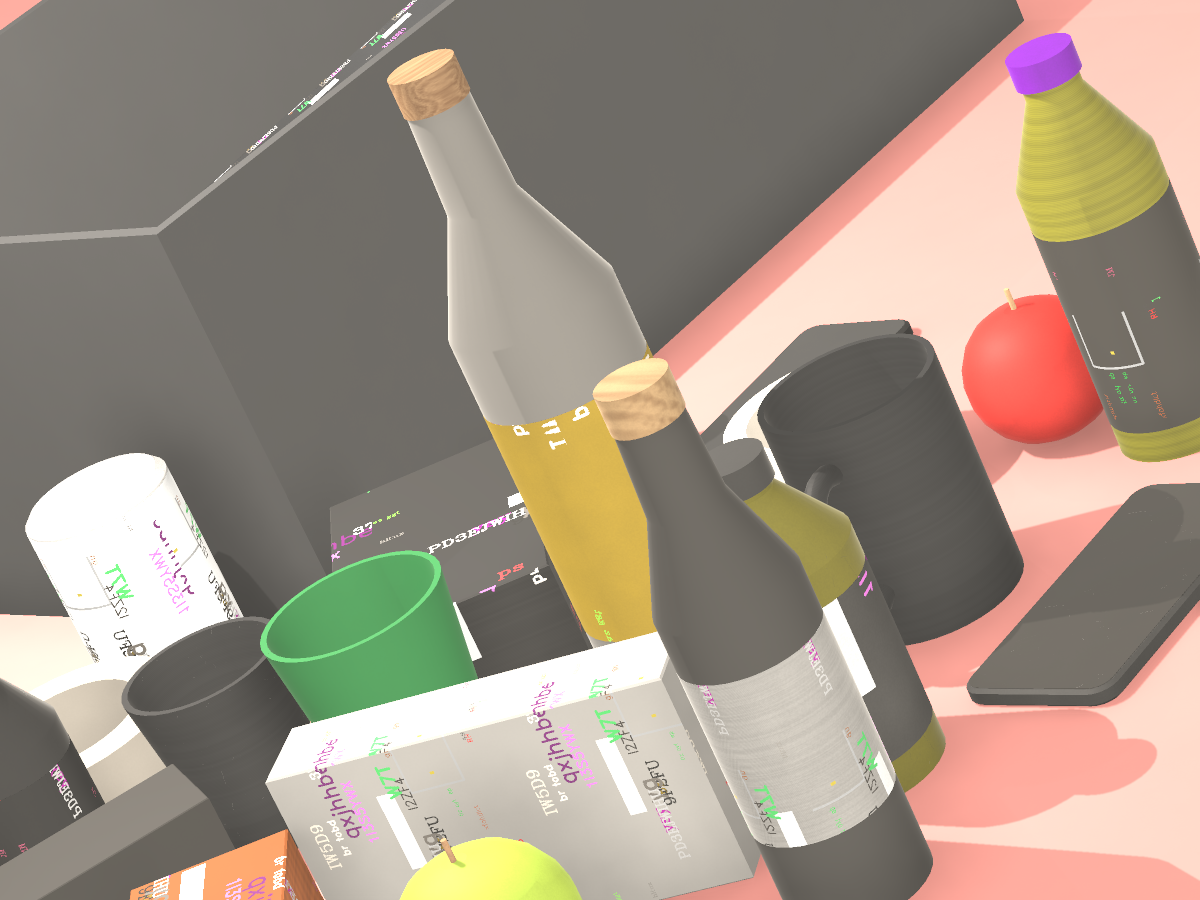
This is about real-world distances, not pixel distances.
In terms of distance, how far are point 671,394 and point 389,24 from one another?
875 millimetres

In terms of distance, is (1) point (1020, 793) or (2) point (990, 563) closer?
(1) point (1020, 793)

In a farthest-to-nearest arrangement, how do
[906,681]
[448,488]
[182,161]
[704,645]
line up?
[182,161] > [448,488] > [906,681] > [704,645]

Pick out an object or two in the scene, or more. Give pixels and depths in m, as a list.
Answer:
- cup [219,720]: 1.879 m
- bottle [536,351]: 1.810 m

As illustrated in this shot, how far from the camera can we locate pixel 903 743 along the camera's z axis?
5.701ft

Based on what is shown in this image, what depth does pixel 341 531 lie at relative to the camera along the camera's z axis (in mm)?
2034

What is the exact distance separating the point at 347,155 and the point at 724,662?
1.812 ft

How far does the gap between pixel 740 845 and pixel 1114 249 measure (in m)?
0.321

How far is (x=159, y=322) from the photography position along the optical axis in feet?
6.744

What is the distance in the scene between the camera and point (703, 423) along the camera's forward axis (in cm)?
214.4

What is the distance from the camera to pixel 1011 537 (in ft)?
6.123

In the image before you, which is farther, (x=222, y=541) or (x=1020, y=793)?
(x=222, y=541)

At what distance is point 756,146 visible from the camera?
2301 mm

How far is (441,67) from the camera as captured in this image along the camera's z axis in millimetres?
1787

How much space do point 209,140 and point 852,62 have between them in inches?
16.22

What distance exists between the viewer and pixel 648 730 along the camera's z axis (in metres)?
1.707

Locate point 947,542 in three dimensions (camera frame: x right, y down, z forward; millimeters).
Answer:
(146, 39, 1832)

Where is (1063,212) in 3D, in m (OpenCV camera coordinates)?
(0.197, -0.101, 1.858)
